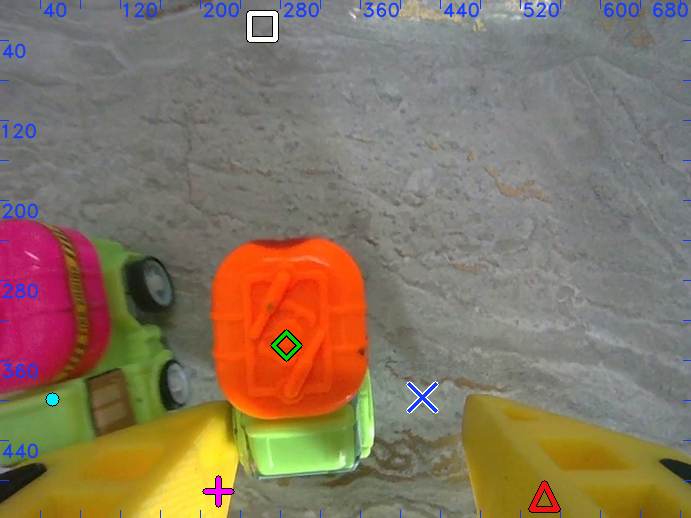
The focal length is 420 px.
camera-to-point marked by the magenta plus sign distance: 8.1 centimeters.
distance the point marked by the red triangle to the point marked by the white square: 10.9 centimeters.
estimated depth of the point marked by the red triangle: 5.8 centimeters.
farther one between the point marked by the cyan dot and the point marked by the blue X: The point marked by the blue X.
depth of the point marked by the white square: 10.0 centimeters.
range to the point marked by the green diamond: 6.4 centimeters.
